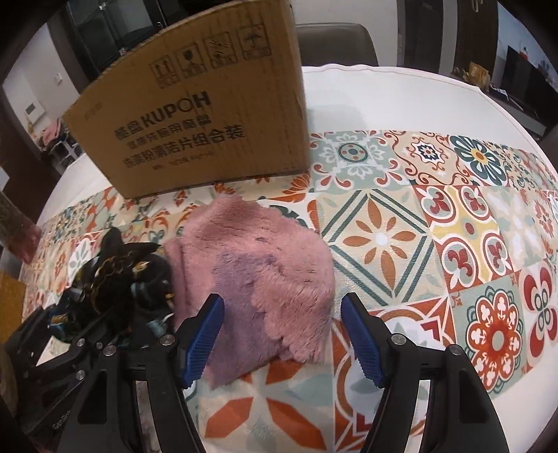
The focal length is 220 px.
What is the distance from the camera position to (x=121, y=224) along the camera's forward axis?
0.693 feet

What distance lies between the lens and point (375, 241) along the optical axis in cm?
14.7

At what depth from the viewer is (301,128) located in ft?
0.475

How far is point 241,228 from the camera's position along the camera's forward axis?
156mm

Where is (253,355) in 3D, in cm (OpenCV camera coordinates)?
(-1.7, 6.7, 11.1)

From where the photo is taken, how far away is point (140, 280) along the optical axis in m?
0.112

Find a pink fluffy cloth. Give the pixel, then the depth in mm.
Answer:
(257,278), 125 mm

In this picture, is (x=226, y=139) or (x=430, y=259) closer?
(x=430, y=259)

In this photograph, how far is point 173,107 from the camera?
0.122m

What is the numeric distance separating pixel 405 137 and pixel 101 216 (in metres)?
0.421

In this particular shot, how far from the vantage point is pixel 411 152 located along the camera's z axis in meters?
0.186

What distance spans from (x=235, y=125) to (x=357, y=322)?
5.95 inches

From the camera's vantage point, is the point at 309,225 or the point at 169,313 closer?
the point at 169,313

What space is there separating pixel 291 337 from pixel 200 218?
0.109 m

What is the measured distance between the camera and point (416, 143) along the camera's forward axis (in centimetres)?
19.2

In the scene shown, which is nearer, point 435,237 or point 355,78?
point 435,237

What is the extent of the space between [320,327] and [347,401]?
6.1 centimetres

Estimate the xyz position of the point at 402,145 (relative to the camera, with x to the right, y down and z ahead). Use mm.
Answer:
(132, -104, 193)
